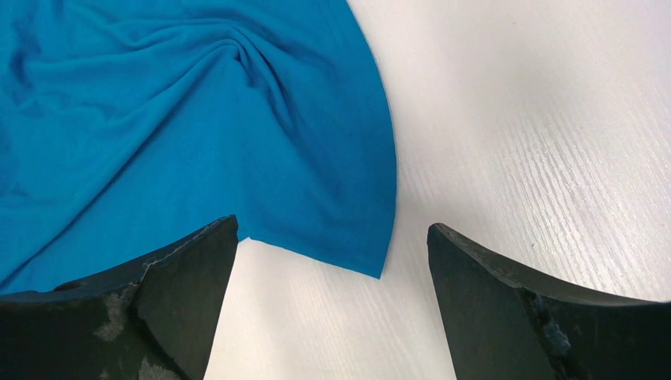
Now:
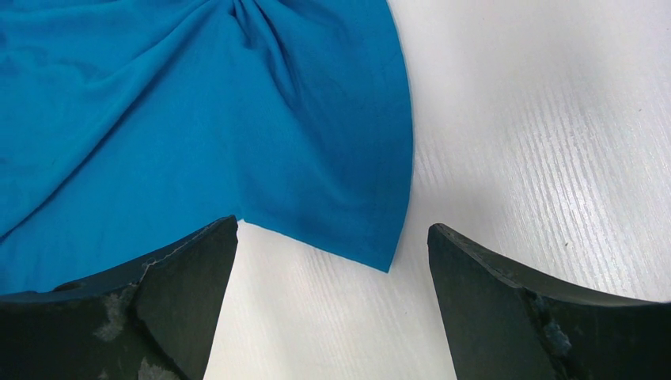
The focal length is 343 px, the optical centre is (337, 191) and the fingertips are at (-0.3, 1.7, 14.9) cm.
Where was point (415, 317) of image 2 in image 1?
[406, 319]
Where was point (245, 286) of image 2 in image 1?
[251, 299]
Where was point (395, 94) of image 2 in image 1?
[378, 122]
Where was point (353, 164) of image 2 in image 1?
[345, 183]
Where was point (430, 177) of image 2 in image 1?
[412, 192]
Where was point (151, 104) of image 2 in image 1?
[165, 138]
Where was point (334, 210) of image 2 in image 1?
[331, 224]
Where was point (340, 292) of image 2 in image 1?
[338, 300]
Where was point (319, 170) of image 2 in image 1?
[316, 190]
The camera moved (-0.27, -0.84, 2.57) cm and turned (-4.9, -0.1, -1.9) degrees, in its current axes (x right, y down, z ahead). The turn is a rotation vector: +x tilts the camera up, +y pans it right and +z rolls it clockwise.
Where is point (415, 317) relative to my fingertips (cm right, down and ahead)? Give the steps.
Same point in image 1: (406, 319)
Lens distortion: small
With the camera's turn undone = (406, 319) rotated by (4.9, 0.1, 1.9) degrees = (401, 289)
Parallax in y = 289 - 317 = -28 px
Pixels from centre = 289 - 191 = 98 px
Depth = (focal length * move down - pixels from centre * move ahead) / parallax = (343 * (-0.84) - 98 * 2.57) / (-28) = (-288.12 - 251.86) / (-28) = -539.98 / (-28) = 19.3 cm
Right of the camera = (x - centre x) * depth / focal length = (415 - 337) * 19.3 / 343 = 4.4 cm
Down from the camera = (y - centre y) * depth / focal length = (317 - 191) * 19.3 / 343 = 7.1 cm
From the fingertips = (right, down, depth) - fingertips = (4.4, 7.1, 19.3) - (-0.3, 1.7, 14.9) = (4.7, 5.4, 4.4) cm
Is that point where the fingertips would close? no
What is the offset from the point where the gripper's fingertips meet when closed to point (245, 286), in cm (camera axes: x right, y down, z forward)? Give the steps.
Same point in image 1: (251, 299)
Lens distortion: small
With the camera's turn undone = (251, 299) rotated by (4.9, 0.1, 1.9) degrees = (251, 265)
Parallax in y = 265 - 286 = -21 px
Pixels from centre = 265 - 191 = 74 px
Depth = (focal length * move down - pixels from centre * move ahead) / parallax = (343 * (-0.84) - 74 * 2.57) / (-21) = (-288.12 - 190.18) / (-21) = -478.3 / (-21) = 22.8 cm
Right of the camera = (x - centre x) * depth / focal length = (245 - 337) * 22.8 / 343 = -6.1 cm
Down from the camera = (y - centre y) * depth / focal length = (286 - 191) * 22.8 / 343 = 6.3 cm
From the fingertips = (right, down, depth) - fingertips = (-6.1, 6.3, 22.8) - (-0.3, 1.7, 14.9) = (-5.8, 4.6, 7.9) cm
Is that point where the fingertips would close? no
